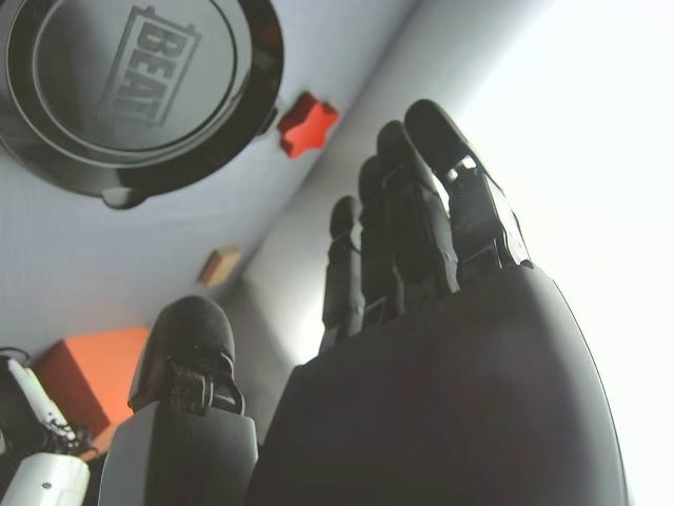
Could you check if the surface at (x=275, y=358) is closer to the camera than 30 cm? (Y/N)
N
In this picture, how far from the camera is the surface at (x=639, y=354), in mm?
It's roughly 303 mm from the lens.
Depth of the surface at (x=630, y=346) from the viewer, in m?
Approximately 0.303 m.
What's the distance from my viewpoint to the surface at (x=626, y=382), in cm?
Approximately 31.4 cm.
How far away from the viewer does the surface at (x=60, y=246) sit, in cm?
I'd estimate 23.2 cm.
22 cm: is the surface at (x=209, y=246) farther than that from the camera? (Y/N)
Y
